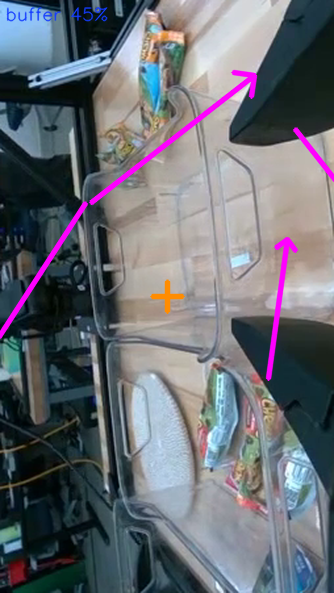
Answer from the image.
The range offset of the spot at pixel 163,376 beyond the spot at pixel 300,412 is 0.5 m.
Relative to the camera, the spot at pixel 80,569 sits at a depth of 4.1 m.
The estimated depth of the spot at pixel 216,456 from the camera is 0.4 m.
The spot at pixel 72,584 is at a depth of 4.1 m.
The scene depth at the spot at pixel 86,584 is 4.2 m.
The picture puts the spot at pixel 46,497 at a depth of 3.9 m.
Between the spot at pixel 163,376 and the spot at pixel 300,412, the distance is 0.5 m.
